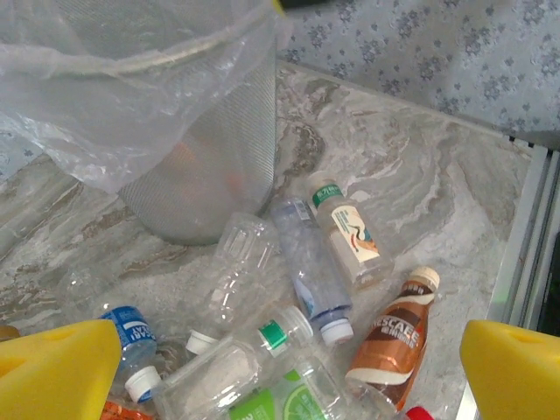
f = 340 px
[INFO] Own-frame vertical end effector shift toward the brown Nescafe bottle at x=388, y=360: Down
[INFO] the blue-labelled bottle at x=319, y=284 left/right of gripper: Right
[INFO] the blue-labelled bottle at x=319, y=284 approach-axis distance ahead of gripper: 237 mm
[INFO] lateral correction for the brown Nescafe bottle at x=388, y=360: Right
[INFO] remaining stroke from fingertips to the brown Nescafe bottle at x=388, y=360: 158 mm
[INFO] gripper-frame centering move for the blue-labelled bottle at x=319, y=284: 35 mm to the right; 165 mm down
